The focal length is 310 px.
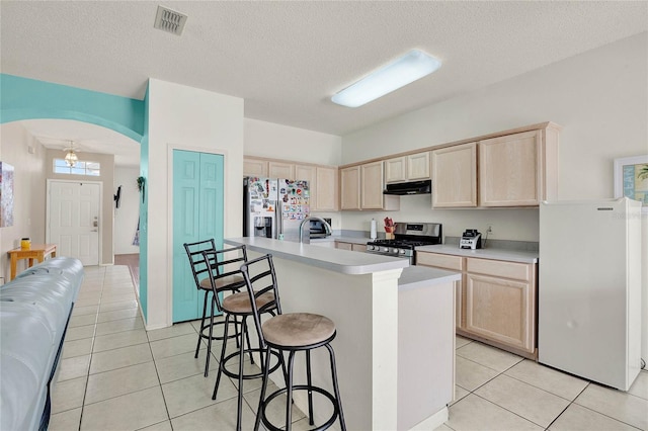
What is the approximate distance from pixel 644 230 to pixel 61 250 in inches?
384

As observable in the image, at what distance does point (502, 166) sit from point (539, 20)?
1.27m

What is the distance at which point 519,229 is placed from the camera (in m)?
3.30

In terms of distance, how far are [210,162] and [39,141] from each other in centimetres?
500

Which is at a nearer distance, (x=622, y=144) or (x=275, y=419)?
(x=275, y=419)

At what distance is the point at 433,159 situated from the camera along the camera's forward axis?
3812 mm

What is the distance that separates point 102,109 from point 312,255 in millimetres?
3545

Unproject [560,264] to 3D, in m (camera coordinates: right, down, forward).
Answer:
(1.93, 0.40, 2.52)

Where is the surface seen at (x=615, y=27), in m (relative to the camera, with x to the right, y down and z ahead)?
(2.34, -1.51, 2.47)

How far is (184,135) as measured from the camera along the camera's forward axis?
3576 millimetres

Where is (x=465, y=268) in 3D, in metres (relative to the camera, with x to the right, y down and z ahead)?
(1.44, 0.54, 3.15)

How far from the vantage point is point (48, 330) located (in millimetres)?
1139

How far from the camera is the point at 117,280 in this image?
5848 mm

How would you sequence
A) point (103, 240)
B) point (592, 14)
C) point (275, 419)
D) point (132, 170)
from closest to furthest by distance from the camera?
point (275, 419) → point (592, 14) → point (103, 240) → point (132, 170)

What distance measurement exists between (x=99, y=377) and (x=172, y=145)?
2.33 metres

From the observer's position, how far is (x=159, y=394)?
217 centimetres

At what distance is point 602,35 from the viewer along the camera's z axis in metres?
2.58

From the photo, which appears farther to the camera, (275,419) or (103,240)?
(103,240)

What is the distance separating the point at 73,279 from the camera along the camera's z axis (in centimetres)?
193

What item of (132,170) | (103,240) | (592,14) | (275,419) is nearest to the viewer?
(275,419)

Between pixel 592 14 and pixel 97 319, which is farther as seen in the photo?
pixel 97 319

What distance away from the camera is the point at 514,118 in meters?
3.37

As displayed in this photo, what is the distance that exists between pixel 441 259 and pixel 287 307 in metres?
1.98
